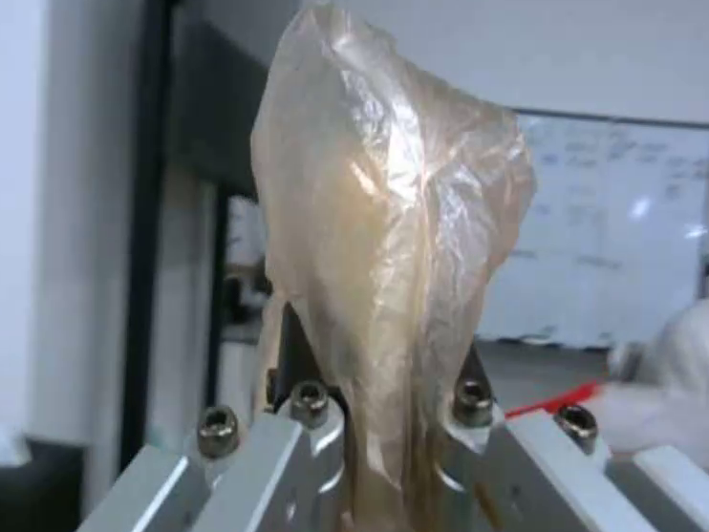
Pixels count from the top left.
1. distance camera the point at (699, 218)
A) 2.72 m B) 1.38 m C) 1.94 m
A
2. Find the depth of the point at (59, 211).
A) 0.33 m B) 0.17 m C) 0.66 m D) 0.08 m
C
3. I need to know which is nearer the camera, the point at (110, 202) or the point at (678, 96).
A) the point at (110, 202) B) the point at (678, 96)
A
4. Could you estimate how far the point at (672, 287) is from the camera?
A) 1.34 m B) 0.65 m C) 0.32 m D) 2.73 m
D
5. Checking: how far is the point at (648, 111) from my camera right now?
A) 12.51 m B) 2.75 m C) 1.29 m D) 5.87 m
B
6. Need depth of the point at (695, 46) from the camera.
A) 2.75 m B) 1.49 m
A
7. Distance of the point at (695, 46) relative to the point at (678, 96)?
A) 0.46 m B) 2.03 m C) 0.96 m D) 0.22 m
D
